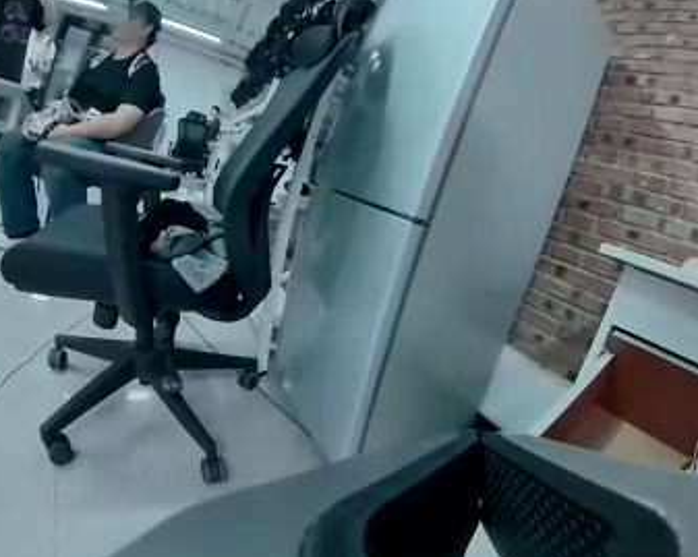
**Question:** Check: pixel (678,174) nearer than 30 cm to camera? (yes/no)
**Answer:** no

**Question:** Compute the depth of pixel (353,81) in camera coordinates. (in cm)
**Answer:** 85.5 cm

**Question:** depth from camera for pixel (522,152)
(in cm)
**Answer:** 62.6 cm

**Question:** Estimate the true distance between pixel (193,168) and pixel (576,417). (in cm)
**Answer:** 570.9 cm

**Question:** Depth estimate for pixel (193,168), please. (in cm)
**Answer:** 494.9 cm

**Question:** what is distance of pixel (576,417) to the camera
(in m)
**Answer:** 0.296 m

